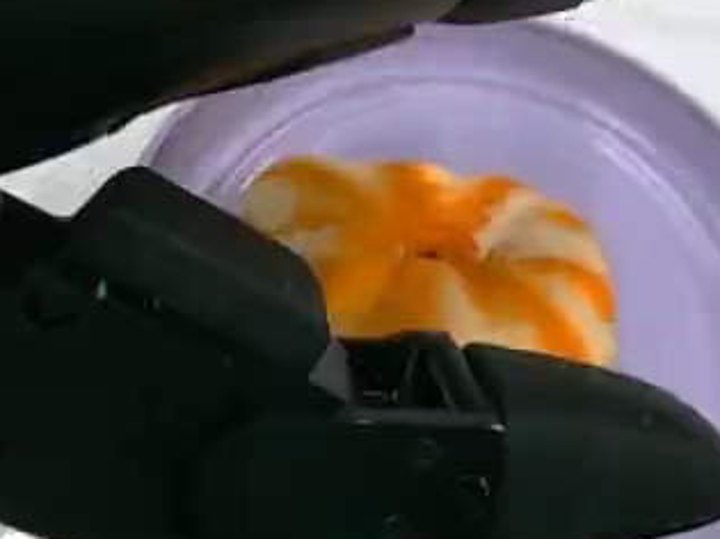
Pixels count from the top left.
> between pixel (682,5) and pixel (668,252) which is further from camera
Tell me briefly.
Probably pixel (682,5).
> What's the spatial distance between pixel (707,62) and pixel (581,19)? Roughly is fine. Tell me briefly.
5 centimetres
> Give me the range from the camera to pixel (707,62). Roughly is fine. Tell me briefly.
Looks like 33 centimetres.
